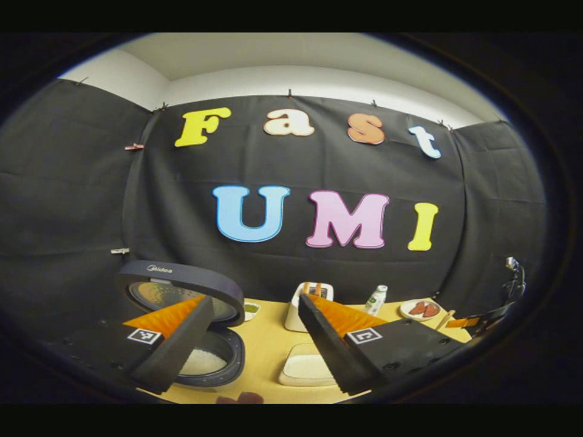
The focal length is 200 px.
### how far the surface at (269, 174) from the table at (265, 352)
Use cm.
75.4

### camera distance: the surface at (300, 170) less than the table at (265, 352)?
no

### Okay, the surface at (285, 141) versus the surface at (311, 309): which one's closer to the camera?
surface at (311, 309)

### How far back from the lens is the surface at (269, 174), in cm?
81.0

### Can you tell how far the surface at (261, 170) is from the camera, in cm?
80.9

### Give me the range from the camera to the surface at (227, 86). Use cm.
78.6

